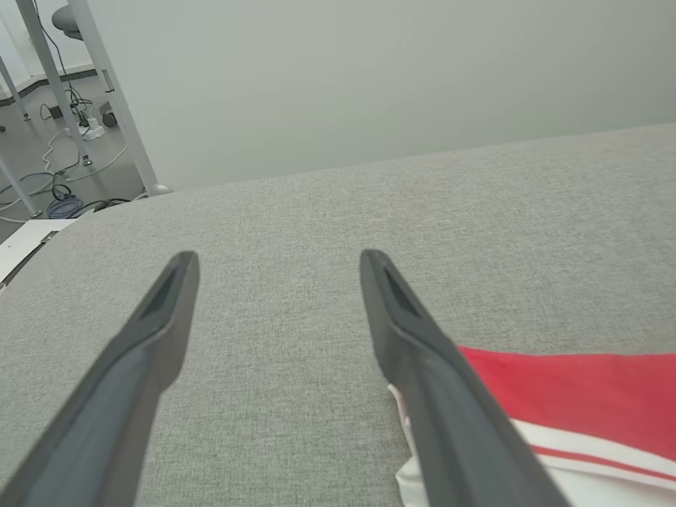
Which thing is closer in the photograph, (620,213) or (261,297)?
(261,297)

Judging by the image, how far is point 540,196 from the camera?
14.31 inches

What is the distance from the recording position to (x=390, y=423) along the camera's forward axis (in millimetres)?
225

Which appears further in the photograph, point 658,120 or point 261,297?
point 658,120

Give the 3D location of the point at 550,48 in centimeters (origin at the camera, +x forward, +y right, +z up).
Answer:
(61.6, 29.8, 29.1)

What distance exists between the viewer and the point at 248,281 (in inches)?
12.33

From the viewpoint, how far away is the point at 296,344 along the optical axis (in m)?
0.264

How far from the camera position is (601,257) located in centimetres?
30.1

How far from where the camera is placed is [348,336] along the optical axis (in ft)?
0.874

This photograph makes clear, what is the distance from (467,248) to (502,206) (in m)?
0.065

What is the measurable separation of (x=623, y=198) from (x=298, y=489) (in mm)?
322

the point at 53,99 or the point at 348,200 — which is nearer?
the point at 348,200

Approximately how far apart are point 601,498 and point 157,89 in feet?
2.250

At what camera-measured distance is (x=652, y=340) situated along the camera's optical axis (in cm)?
25.1

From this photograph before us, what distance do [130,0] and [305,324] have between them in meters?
0.551

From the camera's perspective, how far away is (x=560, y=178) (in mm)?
385

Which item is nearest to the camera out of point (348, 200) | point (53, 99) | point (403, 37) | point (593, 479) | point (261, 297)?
point (593, 479)

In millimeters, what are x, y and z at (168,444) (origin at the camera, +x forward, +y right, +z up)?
(221, -96, -110)

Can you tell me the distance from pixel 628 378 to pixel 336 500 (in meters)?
0.153

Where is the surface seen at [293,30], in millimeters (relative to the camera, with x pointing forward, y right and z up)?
(569, -63, 322)

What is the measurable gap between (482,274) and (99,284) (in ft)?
1.017

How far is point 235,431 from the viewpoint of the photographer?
22.5 cm

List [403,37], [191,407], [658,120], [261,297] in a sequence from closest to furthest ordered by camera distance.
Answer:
[191,407] < [261,297] < [403,37] < [658,120]
